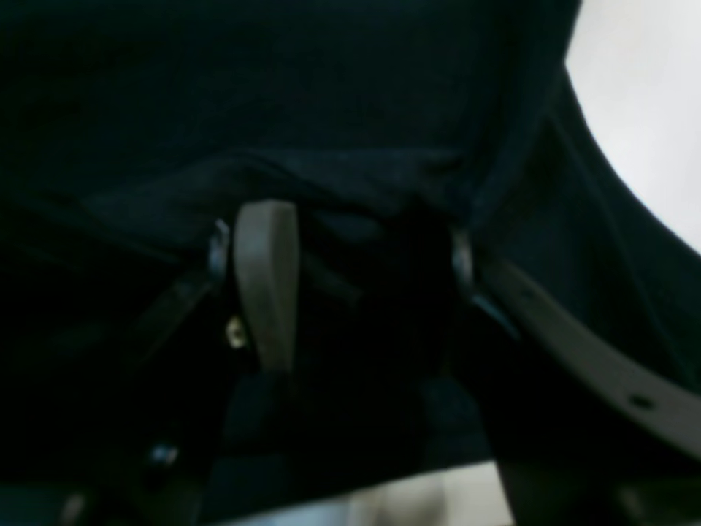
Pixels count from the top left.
Question: Could you estimate how far point x=679, y=100 is from the camera (cm)?
Answer: about 13.1 cm

Question: please estimate depth for point x=672, y=84
Use cm.
Answer: about 13.1 cm

Question: What depth would a depth sensor at the camera report for point x=677, y=31 (cm)?
Answer: about 13.1 cm

Question: Where along the depth axis is point x=642, y=38, counting from the camera (cm)?
Answer: about 13.1 cm

Question: Find the depth of point x=690, y=183. Use cm.
Answer: about 13.1 cm

Question: What's the straight distance from point x=677, y=31 over to point x=672, y=84 (cm)?
Answer: about 1.7 cm

Question: depth from camera for point x=690, y=99
Use cm.
Answer: about 13.1 cm

Question: I'd like the distance from the camera to point x=673, y=137. Use cm.
Answer: about 13.1 cm

